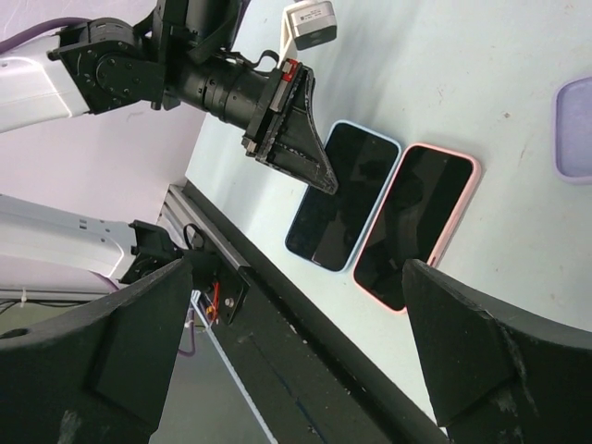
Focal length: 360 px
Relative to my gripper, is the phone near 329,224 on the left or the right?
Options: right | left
right

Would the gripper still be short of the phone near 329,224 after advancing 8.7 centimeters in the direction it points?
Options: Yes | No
Yes

